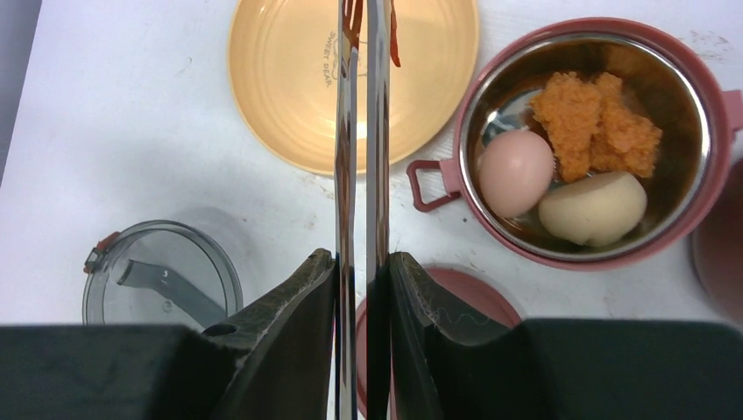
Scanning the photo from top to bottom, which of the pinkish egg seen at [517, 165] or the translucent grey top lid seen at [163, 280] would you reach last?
the translucent grey top lid
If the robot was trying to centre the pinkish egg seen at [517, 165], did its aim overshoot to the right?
no
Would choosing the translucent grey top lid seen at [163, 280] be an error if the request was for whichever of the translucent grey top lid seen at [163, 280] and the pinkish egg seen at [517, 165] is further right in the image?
yes
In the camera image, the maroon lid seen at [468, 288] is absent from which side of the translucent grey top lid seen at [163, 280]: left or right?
left
